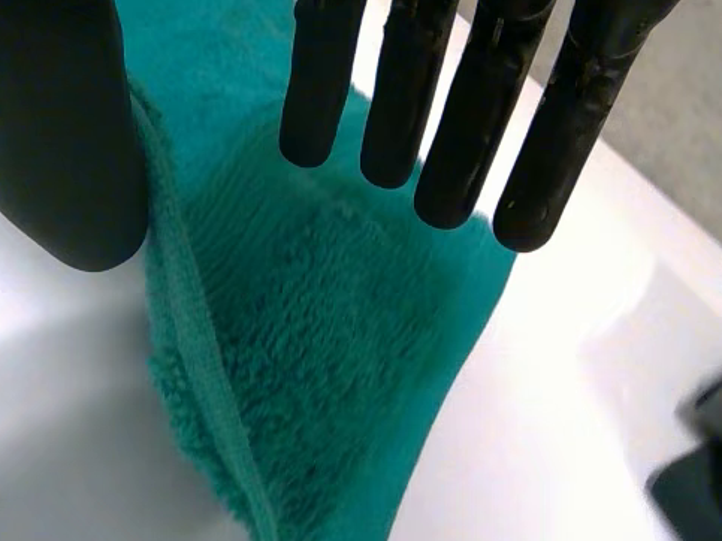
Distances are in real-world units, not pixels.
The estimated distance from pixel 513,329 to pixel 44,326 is 7.6 inches.
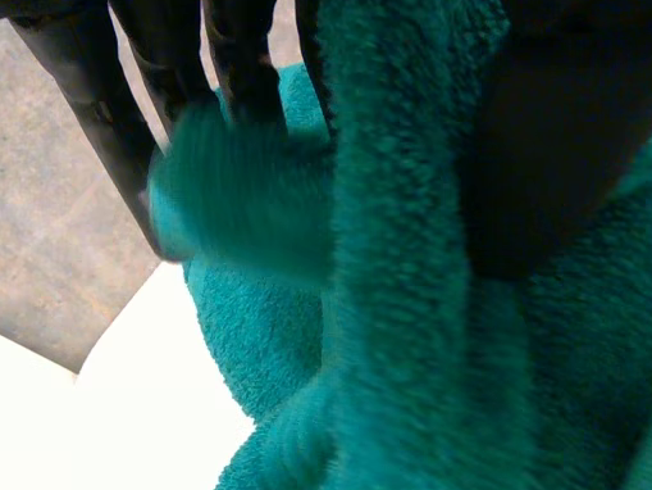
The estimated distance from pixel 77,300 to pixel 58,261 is 2.2 inches.
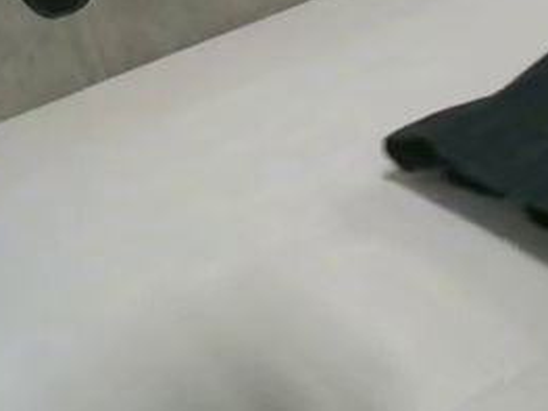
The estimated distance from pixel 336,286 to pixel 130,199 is 6.8 inches.
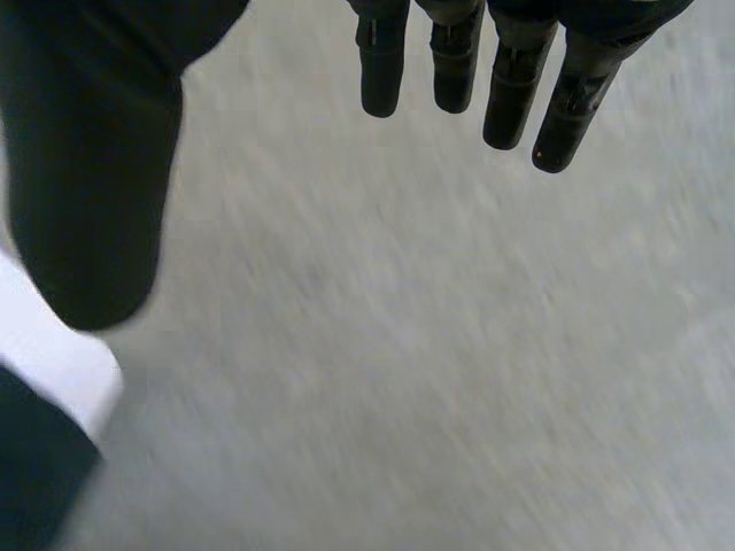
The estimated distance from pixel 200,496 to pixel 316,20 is 26.6 inches.
